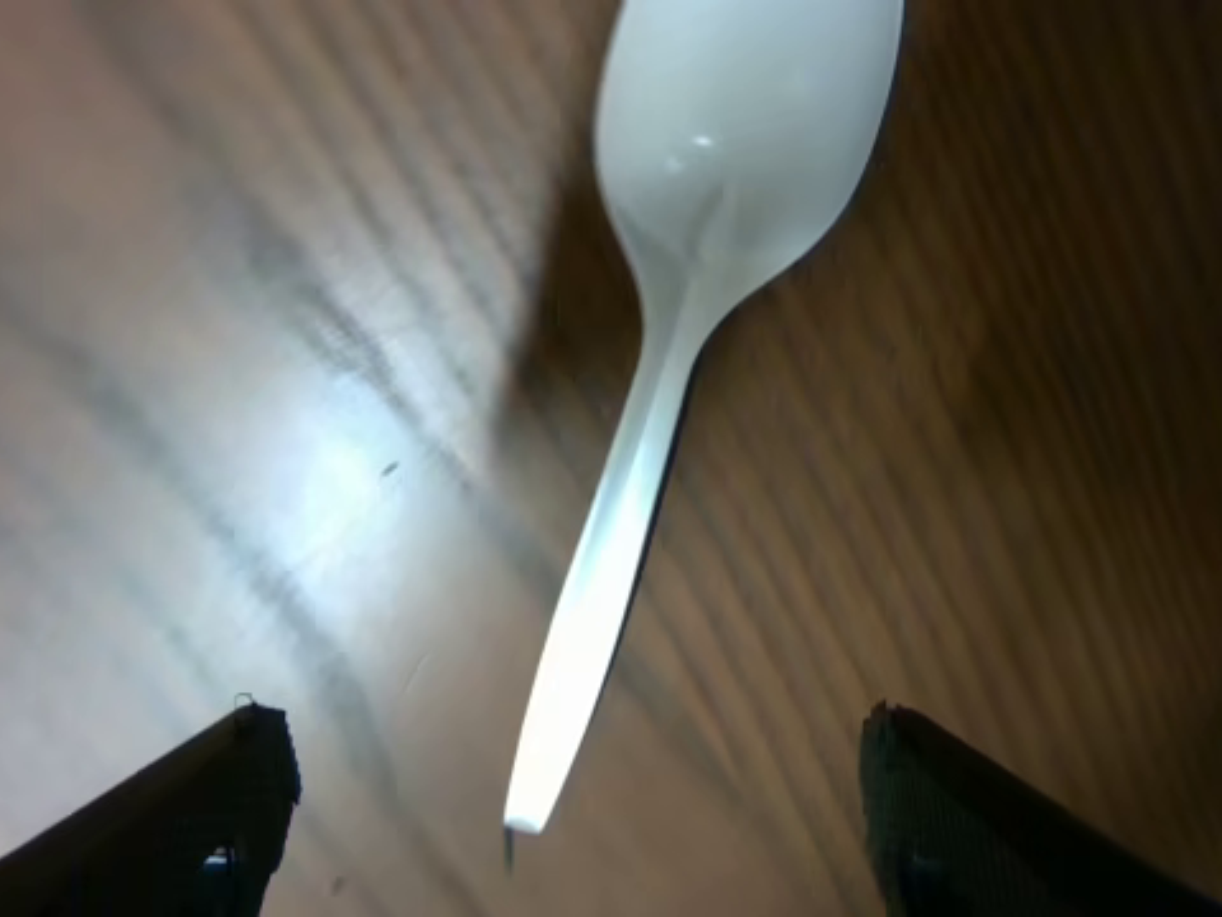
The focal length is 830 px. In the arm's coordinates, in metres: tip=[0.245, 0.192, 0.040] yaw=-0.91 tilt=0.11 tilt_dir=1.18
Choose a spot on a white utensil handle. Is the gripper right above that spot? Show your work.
White utensil handle: at (596, 594)
Going straight down, the gripper lands at: (576, 559)
Offset right in the picture ≈ 0.004 m
Offset up in the picture ≈ -0.007 m
Picture right, in the arm's axes = (cos(yaw), sin(yaw)) = (cos(-0.91), sin(-0.91)) = (0.614, -0.790)
Picture up, in the arm's axes = (-sin(yaw), cos(yaw)) = (0.790, 0.614)
Move = offset right × picture right + offset up × picture up = 0.004 × (0.614, -0.790) + (-0.007) × (0.790, 0.614) = (-0.003, -0.007) m
Target = tip + move = (0.245, 0.192) + (-0.003, -0.007) = (0.242, 0.185) m
Distance to move = √((-0.003)² + (-0.007)²) = 0.008 m
Lined up (within 0.02 m)? 0.008 < 0.02, so yes
